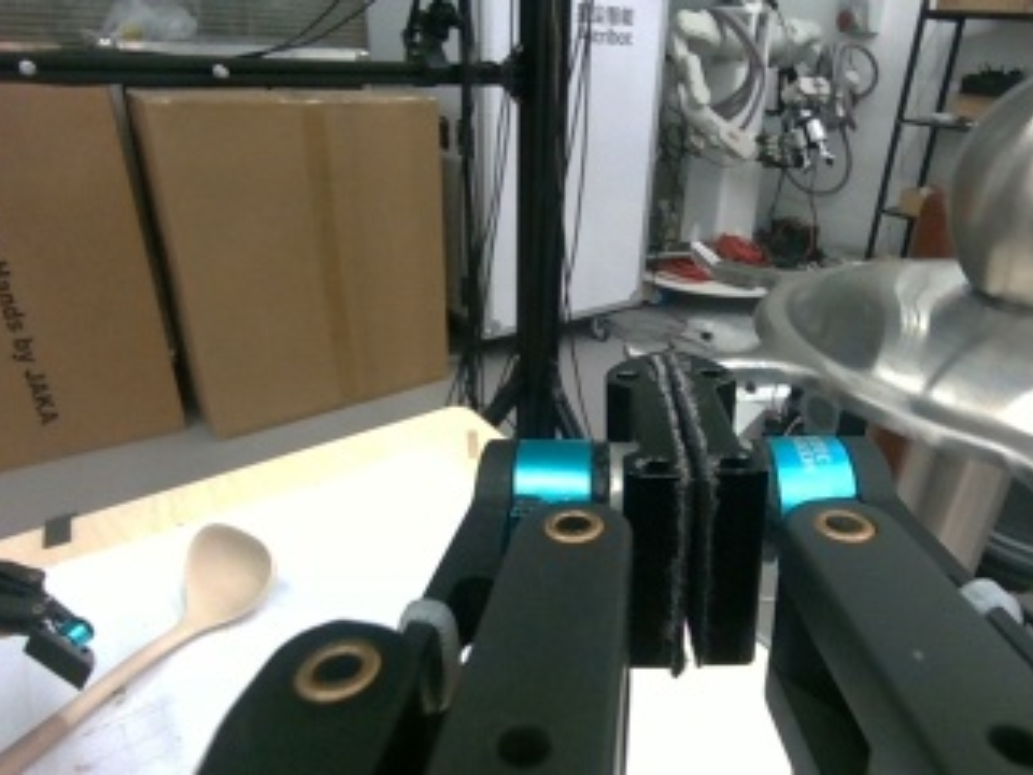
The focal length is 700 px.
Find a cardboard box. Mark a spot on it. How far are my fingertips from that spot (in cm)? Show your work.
Where the fingertips would meet: pixel (647, 439), depth: about 11.2 cm
Cardboard box: pixel (292, 172), depth: about 183.3 cm
Forward = object depth - fingertip depth = 183.3 - 11.2 = 172.1 cm
Right of the fingertips: about -79.2 cm
Down from the fingertips: about -57.2 cm
Distance = sqrt(forward^2 + right^2 + down^2) = sqrt(172.1^2 + (-79.2)^2 + (-57.2)^2) = 197.9 cm
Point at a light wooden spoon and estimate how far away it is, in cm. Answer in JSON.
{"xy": [227, 582], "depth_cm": 56.6}
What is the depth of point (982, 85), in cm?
291.4
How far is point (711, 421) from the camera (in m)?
0.09
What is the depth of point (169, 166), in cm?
165.0
